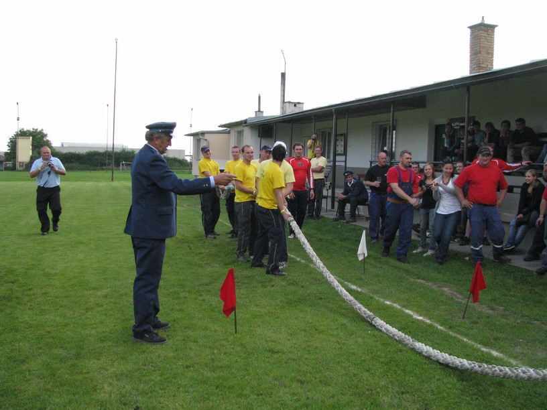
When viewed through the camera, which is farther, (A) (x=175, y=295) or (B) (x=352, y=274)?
(B) (x=352, y=274)

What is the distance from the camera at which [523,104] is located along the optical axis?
499 inches

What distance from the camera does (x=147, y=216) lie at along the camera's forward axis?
4895mm

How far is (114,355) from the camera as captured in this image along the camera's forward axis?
467 cm

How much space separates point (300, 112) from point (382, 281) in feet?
38.8

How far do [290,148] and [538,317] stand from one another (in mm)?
15486

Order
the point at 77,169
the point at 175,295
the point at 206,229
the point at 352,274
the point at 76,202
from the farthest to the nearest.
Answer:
the point at 77,169
the point at 76,202
the point at 206,229
the point at 352,274
the point at 175,295

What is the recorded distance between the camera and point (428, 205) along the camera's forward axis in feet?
33.1

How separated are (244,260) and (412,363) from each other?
15.4 feet

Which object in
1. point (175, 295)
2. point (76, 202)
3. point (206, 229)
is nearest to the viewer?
point (175, 295)

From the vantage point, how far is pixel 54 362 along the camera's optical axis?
14.8 ft

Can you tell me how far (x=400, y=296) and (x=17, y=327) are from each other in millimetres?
4625

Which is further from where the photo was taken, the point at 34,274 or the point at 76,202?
the point at 76,202

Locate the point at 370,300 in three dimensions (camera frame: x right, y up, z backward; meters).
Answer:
(1.23, -1.21, -6.46)

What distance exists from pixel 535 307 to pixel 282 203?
142 inches

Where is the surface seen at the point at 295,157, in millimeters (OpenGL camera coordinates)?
(506, 1097, -11789)

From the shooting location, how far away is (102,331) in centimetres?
530

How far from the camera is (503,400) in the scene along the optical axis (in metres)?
3.93

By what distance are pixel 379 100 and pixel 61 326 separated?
10258mm

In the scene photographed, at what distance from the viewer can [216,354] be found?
470 centimetres

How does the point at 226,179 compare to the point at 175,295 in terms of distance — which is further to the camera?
the point at 175,295

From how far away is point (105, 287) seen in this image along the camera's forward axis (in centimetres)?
709

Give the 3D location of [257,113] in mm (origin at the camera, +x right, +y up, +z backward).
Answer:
(-1131, 6303, -35000)
